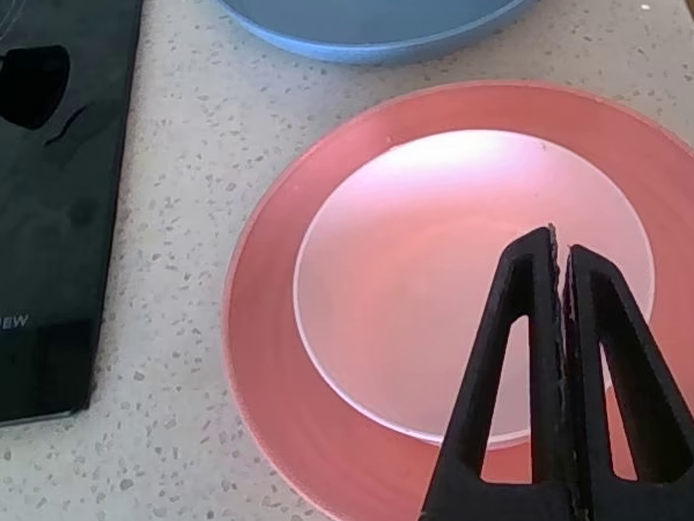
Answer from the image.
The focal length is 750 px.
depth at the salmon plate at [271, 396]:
9.9 inches
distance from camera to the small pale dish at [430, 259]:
10.3 inches
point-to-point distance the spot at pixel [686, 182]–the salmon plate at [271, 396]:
6.6 inches
